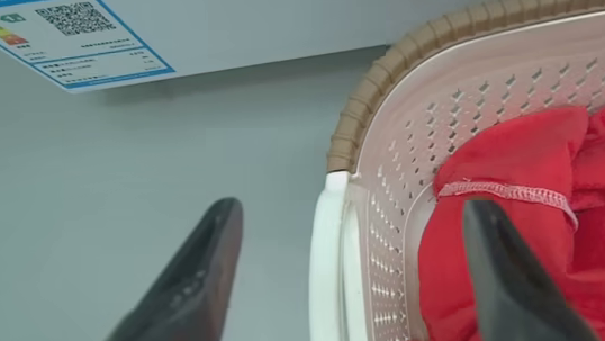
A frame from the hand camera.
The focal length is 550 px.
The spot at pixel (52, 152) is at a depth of three hundred fifty-five millimetres.
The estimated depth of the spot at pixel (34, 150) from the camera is three hundred fifty-eight millimetres.
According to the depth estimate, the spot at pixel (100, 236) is three hundred thirty-nine millimetres from the camera.
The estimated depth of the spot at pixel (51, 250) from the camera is three hundred fifty millimetres.
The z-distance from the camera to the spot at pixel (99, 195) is three hundred forty-two millimetres.
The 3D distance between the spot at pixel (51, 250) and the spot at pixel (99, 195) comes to forty-eight millimetres.
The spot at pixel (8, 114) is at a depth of three hundred sixty-three millimetres.
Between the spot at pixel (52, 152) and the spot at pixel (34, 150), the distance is thirteen millimetres.
